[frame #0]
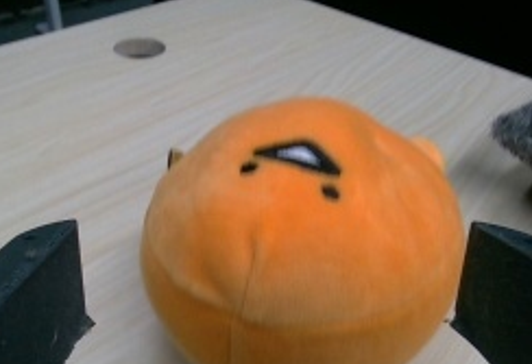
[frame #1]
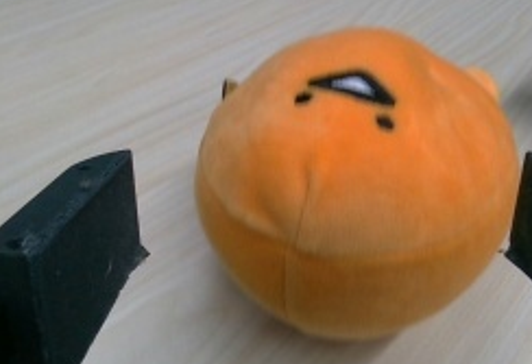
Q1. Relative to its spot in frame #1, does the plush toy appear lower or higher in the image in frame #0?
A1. Lower.

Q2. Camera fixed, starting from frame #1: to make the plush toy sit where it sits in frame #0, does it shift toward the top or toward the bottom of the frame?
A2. Toward the bottom.

